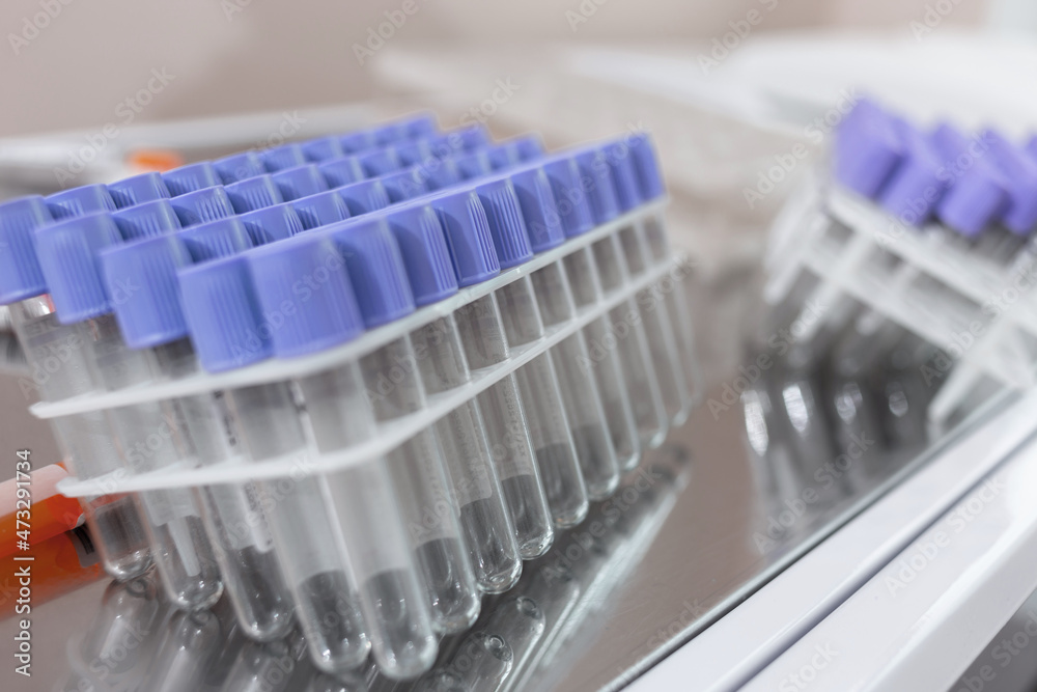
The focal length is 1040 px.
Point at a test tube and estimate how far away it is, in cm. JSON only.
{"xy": [338, 430], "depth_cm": 18.3}
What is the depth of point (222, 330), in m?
0.17
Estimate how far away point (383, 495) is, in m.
0.19
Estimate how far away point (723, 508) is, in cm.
27.6
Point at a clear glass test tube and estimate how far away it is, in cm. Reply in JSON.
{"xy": [194, 425], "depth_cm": 19.8}
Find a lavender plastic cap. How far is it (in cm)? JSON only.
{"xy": [305, 295], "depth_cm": 17.1}
